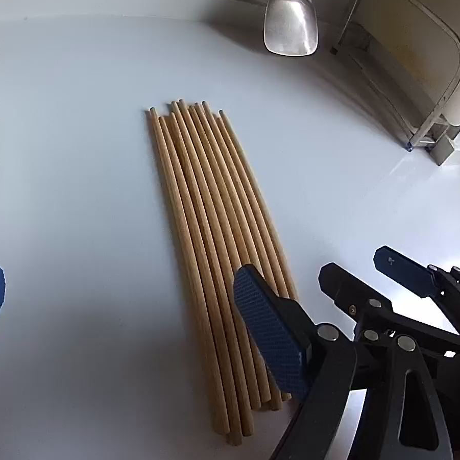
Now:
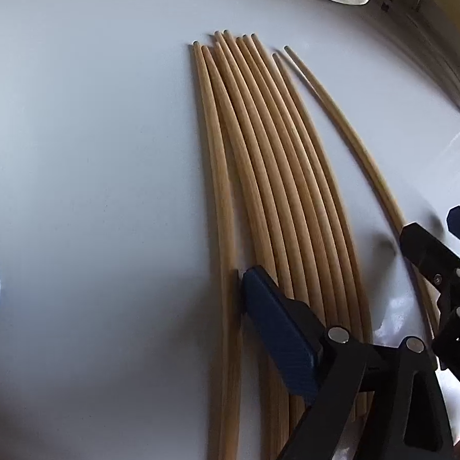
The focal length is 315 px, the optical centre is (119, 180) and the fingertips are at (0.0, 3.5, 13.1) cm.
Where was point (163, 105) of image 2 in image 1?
[129, 169]
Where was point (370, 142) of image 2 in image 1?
[308, 188]
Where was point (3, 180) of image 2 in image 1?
[10, 232]
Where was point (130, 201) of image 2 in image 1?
[109, 245]
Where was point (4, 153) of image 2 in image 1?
[9, 211]
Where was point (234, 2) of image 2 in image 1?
[191, 65]
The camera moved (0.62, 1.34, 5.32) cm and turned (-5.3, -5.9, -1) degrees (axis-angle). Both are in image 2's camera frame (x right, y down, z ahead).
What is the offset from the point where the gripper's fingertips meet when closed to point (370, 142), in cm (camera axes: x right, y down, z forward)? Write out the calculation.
Same point in image 1: (308, 188)
Lens distortion: too large to triangulate
Depth by eye ≈ 15.5 cm
Right of the camera ≈ 16.3 cm
Down from the camera ≈ -2.5 cm
From the fingertips = (right, down, depth) − fingertips = (16.3, -2.5, 15.5) − (0.0, 3.5, 13.1) = (16.3, -6.0, 2.4) cm
Between the fingers? no
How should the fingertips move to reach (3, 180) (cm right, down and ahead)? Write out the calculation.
Same point in image 1: (10, 232)
Lens distortion: small
Without the rotation = (10, 232) rotated by (5.3, 5.9, 1) degrees = (46, 200)
Disparity in x = 46 − 3 = 43 px
Pixels from centre = 46 − 119 = -73 px
Depth = (focal length × move right − pixels from centre × move ahead) ÷ disparity = (315 × 0.62 − (-73) × 5.32) ÷ 43 = (195.3 − (-388.36)) ÷ 43 = 583.66 ÷ 43 = 13.6 cm
Right of the camera ≈ -5.3 cm
Down from the camera ≈ 0.0 cm
From the fingertips = (right, down, depth) − fingertips = (-5.3, 0.0, 13.6) − (0.0, 3.5, 13.1) = (-5.3, -3.5, 0.5) cm
Between the fingers? no
